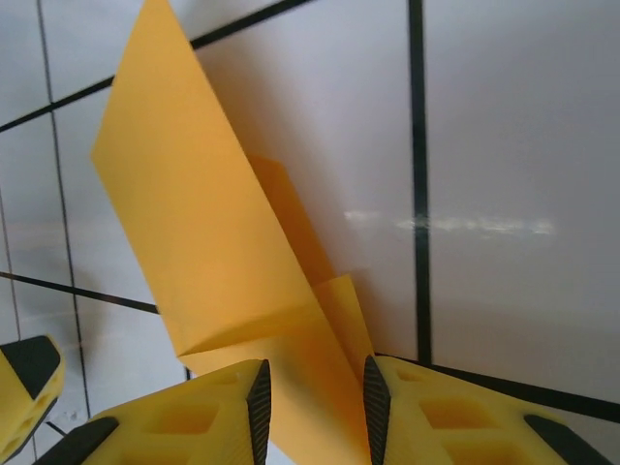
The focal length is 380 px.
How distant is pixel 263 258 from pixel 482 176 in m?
0.060

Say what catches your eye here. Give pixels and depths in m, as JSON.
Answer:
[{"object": "paper", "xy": [315, 388], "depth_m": 0.105}]

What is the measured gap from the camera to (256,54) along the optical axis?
0.117 metres

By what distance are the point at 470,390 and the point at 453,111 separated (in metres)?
0.059

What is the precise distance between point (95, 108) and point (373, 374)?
0.172m

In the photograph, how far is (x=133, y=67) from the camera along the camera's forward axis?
120mm

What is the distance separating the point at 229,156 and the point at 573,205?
8.2 cm

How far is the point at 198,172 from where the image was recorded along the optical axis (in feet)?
0.380

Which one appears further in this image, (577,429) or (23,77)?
(23,77)

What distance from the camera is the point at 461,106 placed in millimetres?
85

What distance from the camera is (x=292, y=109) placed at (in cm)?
11.2

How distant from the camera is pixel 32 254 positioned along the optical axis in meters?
0.244

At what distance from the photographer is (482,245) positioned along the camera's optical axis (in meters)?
0.086

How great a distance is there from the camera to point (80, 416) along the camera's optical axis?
0.229m

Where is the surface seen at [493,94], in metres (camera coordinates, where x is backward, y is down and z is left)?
(-0.081, -0.030, -0.039)

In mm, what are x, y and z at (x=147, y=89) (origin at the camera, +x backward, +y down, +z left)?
(-119, -46, 51)

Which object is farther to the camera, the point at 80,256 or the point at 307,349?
the point at 80,256
